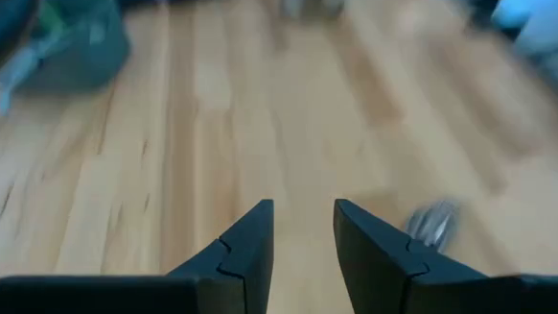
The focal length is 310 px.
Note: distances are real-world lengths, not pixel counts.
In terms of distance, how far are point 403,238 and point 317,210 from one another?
0.643ft

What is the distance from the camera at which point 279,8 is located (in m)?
0.474

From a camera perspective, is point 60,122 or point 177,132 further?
point 60,122

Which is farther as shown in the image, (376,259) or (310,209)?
(310,209)

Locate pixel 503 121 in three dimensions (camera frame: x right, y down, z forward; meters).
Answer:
(0.215, -0.034, 0.296)

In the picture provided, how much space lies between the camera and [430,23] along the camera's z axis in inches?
15.75

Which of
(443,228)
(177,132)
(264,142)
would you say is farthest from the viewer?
(177,132)

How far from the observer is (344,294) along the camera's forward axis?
0.225m

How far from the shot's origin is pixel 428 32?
0.390m

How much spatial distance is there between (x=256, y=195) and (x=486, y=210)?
191 mm

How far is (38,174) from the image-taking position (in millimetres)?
346

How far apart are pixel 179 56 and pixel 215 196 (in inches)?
9.68

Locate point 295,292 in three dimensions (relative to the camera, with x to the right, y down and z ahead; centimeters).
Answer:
(1.2, 10.1, 23.0)

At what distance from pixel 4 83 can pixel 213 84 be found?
10.30 inches

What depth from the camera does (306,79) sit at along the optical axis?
372 millimetres

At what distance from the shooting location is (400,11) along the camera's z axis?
0.425 meters

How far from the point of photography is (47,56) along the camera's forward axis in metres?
0.350

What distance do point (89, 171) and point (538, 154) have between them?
440mm

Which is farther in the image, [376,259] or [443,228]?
[443,228]

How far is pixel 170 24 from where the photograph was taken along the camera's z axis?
19.59 inches

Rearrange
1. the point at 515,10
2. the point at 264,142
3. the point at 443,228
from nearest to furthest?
1. the point at 443,228
2. the point at 264,142
3. the point at 515,10

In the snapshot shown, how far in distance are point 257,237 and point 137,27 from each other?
54.0cm

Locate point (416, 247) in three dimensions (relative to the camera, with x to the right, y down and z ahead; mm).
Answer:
(31, 20, 70)
